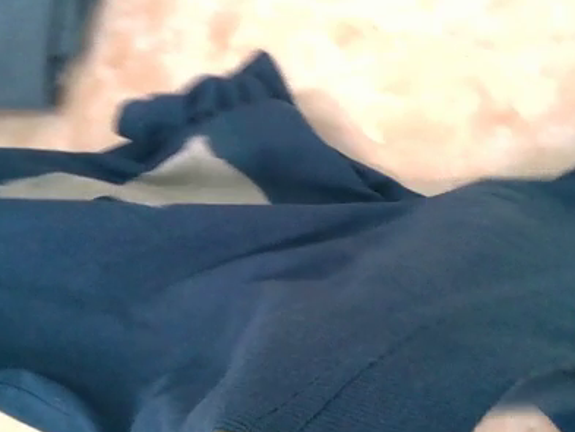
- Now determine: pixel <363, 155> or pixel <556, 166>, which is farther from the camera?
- pixel <363, 155>
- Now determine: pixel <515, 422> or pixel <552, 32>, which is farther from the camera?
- pixel <552, 32>
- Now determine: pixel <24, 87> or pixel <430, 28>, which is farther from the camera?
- pixel <24, 87>
